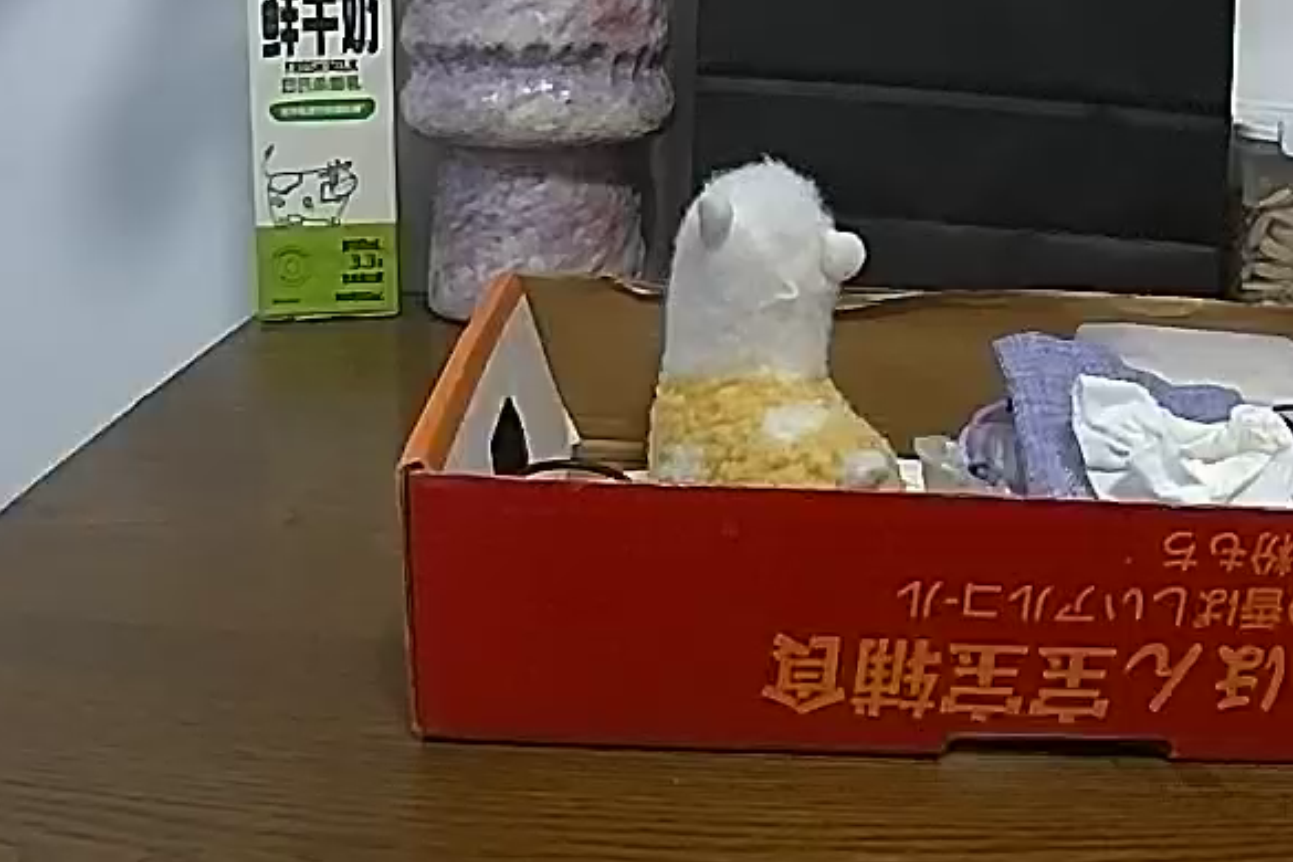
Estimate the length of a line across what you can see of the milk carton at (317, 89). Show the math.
Actual size: about 7.1 cm
Edge pixels: (250, 91), (392, 87)
Size in pixels = sqrt((392 - 250)^2 + (91 - 87)^2) = 142 px
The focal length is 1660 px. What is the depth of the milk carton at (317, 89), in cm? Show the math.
Depth = focal length * actual size / size in pixels = 1660 * 7.1 / 142 = 83.0 cm
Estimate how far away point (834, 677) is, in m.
0.395
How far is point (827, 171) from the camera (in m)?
0.758
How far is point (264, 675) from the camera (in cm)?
45.4
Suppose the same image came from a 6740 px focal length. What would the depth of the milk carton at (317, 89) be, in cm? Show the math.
Depth = focal length * actual size / size in pixels = 6740 * 7.1 / 142 = 337.0 cm
